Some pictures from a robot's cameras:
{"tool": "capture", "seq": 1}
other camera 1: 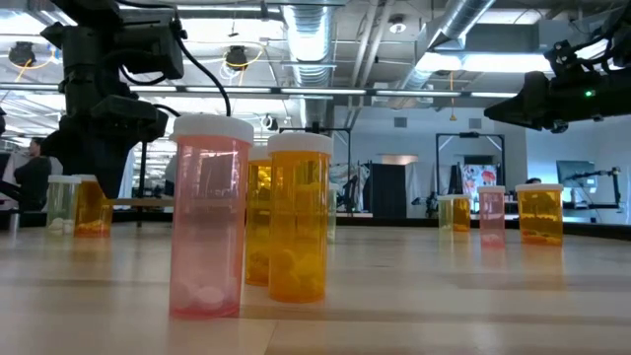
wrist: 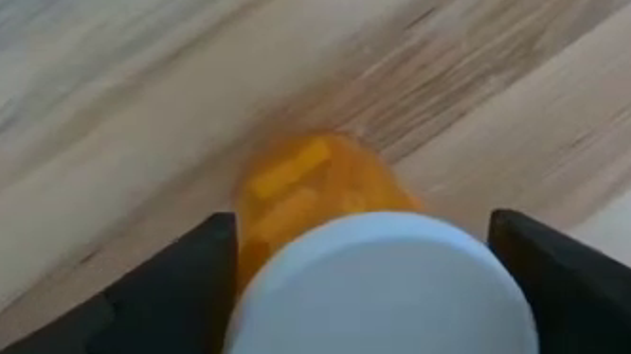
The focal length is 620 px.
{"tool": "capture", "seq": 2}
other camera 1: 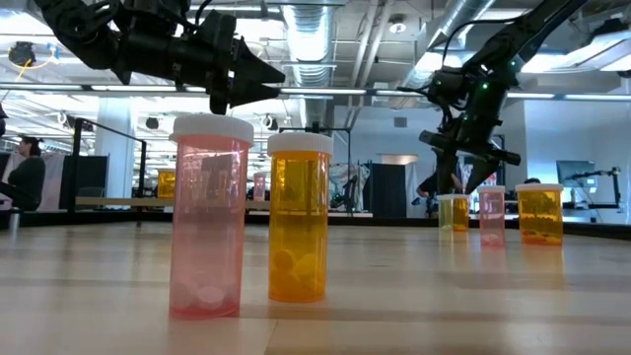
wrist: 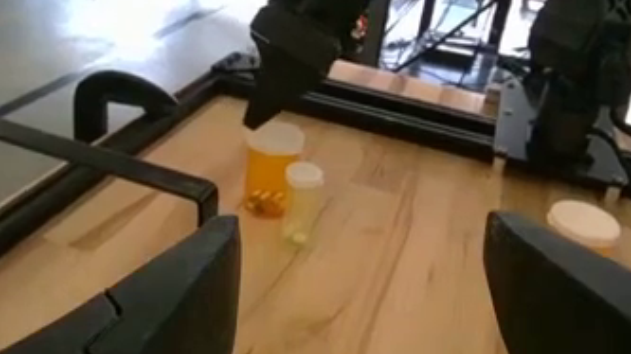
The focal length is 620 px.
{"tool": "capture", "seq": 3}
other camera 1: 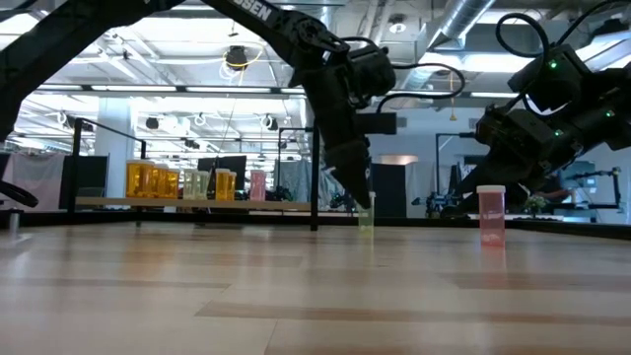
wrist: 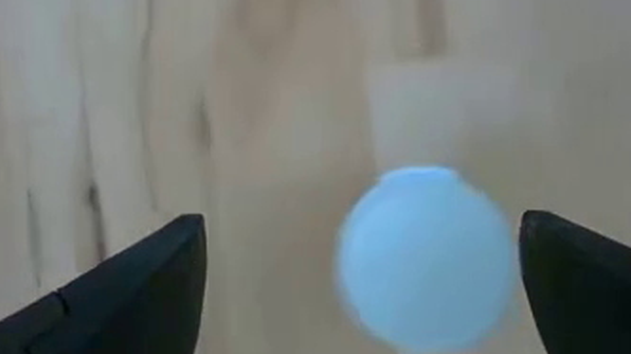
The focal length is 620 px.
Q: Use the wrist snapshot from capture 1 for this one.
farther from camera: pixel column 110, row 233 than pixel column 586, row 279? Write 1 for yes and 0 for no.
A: 1
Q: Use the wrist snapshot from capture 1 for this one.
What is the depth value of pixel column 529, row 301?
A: ~9.0 cm.
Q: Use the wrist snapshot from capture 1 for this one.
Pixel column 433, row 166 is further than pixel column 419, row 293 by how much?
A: ~6.9 cm.
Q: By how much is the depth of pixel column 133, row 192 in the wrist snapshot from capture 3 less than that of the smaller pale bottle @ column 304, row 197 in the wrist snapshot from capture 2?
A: 27.6 cm.
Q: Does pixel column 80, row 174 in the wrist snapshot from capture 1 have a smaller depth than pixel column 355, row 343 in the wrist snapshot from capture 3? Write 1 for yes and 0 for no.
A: 1
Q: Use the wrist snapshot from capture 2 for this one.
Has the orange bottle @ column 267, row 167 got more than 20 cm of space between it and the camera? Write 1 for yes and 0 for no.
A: 1
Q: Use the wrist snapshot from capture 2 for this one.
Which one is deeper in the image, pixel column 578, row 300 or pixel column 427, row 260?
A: Pixel column 427, row 260.
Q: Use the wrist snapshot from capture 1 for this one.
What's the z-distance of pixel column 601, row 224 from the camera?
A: ~16.2 cm.
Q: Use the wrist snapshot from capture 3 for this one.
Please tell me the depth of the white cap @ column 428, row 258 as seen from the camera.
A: ~9.0 cm.
